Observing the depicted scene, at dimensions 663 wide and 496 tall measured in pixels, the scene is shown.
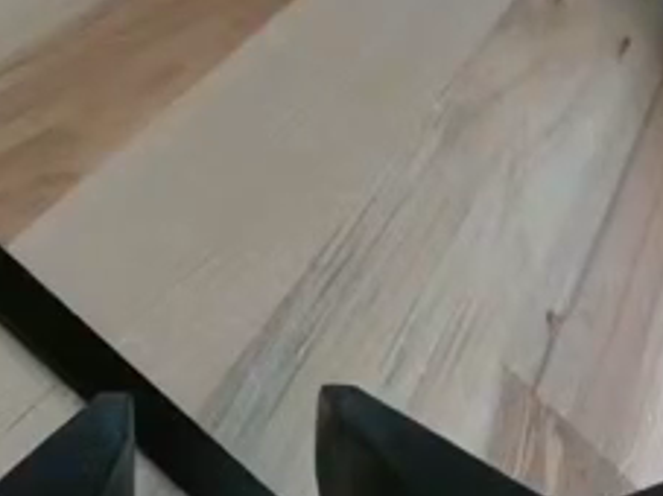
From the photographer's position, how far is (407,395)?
194mm

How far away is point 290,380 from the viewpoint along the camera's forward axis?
7.01 inches

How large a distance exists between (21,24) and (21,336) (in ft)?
0.231

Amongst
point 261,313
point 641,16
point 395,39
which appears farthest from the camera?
point 641,16

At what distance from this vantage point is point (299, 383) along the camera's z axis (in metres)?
0.179

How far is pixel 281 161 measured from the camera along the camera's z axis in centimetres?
20.8

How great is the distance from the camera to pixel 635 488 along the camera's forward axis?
0.720 ft

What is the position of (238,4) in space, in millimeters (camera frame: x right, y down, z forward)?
(-23, -58, 228)

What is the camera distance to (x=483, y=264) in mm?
230

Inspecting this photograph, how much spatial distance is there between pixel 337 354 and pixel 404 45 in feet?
0.341

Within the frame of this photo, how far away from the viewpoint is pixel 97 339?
157 mm

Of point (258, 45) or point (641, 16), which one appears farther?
point (641, 16)

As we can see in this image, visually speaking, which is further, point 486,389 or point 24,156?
point 486,389

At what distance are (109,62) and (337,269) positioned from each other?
0.064 m

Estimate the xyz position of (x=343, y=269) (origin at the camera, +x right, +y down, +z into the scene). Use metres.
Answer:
(0.001, 0.005, 0.202)

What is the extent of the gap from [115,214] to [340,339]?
0.051 m

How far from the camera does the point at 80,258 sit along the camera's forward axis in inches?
6.45

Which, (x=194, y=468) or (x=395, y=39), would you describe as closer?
(x=194, y=468)

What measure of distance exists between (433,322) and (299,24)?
82mm

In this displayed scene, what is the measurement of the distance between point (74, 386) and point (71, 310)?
0.014m

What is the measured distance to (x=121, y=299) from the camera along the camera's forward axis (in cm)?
16.5

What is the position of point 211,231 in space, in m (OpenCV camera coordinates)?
(-0.024, -0.003, 0.186)

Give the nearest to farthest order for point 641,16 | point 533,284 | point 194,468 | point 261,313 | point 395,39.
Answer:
point 194,468 < point 261,313 < point 533,284 < point 395,39 < point 641,16
